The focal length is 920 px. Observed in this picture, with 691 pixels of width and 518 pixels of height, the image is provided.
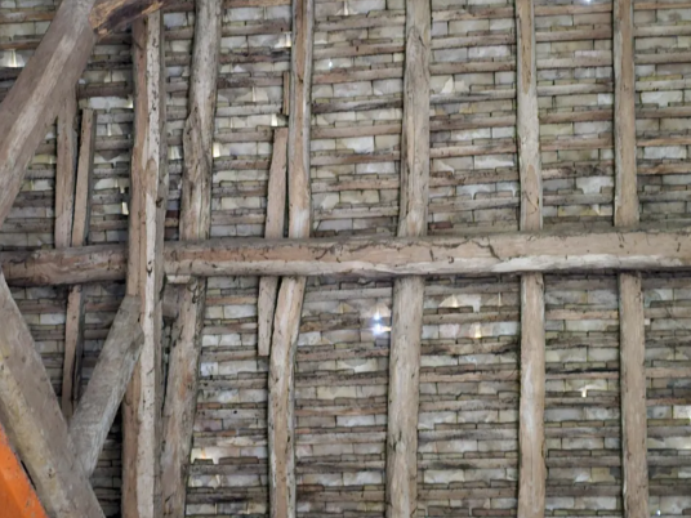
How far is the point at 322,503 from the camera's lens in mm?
4020

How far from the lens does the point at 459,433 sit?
3.97 metres

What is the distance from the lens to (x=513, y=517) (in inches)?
157

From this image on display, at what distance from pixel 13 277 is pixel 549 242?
224cm

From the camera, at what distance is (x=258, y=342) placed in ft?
12.9

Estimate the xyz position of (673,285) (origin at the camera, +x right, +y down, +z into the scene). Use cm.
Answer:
(138, 11, 387)

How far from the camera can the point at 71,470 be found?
2920 mm

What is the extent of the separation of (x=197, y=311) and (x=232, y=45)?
45.8 inches

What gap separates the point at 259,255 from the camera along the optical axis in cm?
382

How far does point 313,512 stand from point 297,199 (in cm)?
136

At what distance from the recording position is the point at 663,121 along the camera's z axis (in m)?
3.87

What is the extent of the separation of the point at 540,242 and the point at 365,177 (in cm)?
80

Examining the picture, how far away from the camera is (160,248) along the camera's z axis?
12.4ft

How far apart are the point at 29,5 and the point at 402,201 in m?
1.85

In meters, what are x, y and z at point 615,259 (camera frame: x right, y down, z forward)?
(1.09, 0.00, 3.70)

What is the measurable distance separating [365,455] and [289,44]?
1.81 m

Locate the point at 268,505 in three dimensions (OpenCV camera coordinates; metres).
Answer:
(-0.33, 1.06, 4.02)

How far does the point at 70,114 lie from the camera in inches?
157
